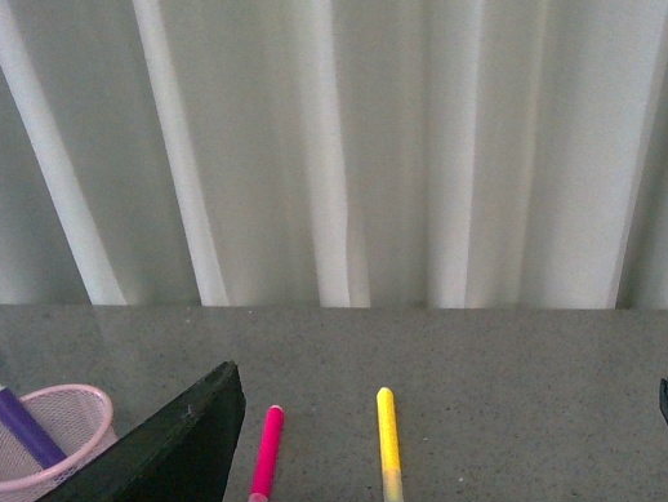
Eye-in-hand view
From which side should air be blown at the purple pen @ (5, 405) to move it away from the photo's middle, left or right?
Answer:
Right.
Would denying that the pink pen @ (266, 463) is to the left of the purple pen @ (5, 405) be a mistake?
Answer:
No.
